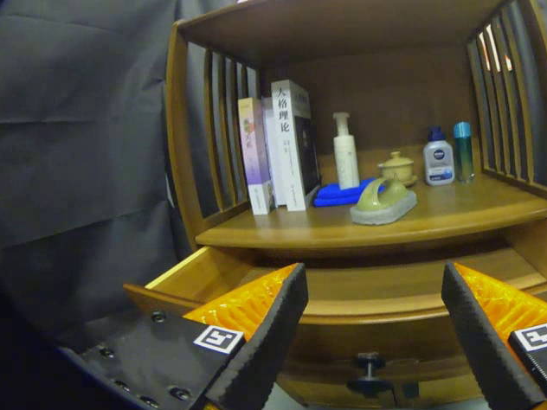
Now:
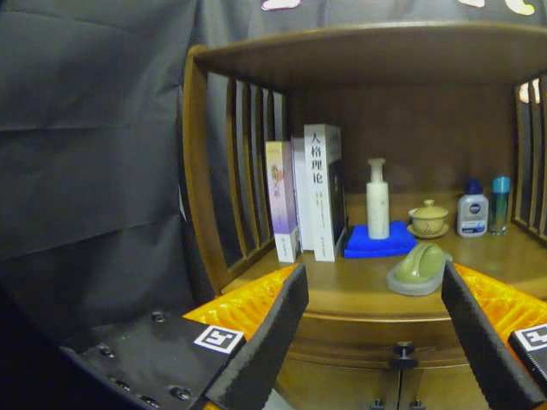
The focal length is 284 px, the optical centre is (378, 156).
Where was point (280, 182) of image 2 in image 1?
[252, 133]
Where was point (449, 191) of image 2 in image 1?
[415, 145]
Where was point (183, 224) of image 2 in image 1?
[170, 209]
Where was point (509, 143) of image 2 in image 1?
[469, 97]
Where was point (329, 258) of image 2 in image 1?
[300, 207]
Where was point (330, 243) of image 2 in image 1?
[300, 191]
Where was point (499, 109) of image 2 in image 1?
[455, 66]
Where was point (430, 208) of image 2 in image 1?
[397, 158]
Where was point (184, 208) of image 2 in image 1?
[170, 189]
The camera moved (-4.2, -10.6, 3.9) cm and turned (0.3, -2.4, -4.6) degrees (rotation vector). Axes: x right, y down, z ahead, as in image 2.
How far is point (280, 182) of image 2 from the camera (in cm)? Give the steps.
Same point in image 1: (252, 133)
Lens distortion: too large to triangulate
Depth ≈ 43.3 cm
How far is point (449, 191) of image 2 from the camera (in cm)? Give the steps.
Same point in image 1: (415, 145)
Lens distortion: too large to triangulate
Depth ≈ 62.6 cm
